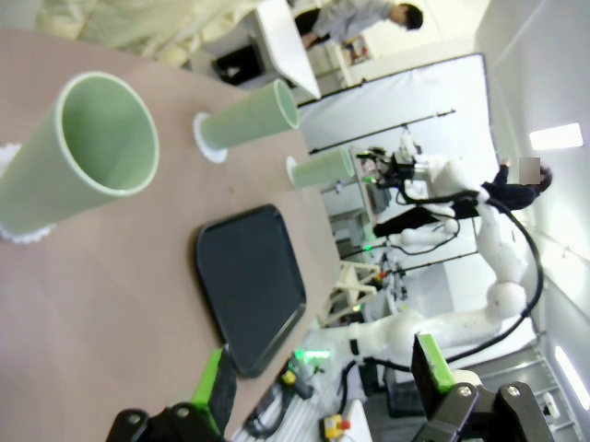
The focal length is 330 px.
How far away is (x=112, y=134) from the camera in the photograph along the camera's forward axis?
0.740ft

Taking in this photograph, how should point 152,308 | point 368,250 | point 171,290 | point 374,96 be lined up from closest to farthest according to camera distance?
point 152,308 < point 171,290 < point 368,250 < point 374,96

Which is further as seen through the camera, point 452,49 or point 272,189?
point 452,49

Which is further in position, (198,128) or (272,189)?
(272,189)

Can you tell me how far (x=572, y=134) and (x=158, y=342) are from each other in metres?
2.901

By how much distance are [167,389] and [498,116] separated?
14.110 ft

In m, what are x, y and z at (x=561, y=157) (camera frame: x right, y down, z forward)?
(2.396, -0.628, 2.297)

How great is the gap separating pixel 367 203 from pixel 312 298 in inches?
56.61

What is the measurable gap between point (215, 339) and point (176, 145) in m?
0.304

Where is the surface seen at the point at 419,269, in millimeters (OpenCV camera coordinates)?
(1015, 349, 2607)

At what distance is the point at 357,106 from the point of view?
8.740ft

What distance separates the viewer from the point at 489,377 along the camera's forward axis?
126.01 inches

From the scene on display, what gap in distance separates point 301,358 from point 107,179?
2.956ft

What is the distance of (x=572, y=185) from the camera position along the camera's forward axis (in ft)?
7.399

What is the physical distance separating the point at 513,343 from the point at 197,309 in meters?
3.369

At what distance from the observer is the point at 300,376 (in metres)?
0.909

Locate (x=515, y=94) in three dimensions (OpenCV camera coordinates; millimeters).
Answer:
(2287, -1376, 2770)

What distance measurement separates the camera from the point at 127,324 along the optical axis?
33.5cm

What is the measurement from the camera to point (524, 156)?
3097 millimetres

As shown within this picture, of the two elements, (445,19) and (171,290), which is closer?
(171,290)

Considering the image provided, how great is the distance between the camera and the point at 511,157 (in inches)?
135.93

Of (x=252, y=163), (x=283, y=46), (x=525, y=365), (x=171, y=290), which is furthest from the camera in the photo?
(x=525, y=365)

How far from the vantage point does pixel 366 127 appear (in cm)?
270.7
